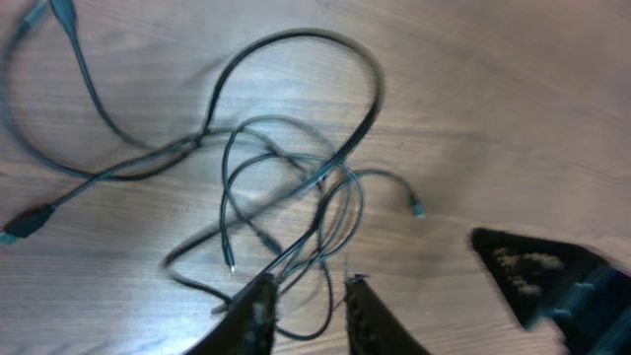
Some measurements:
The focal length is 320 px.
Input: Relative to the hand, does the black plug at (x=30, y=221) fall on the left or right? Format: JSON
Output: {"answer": "left"}
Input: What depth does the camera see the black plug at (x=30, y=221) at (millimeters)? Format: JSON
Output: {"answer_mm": 265}
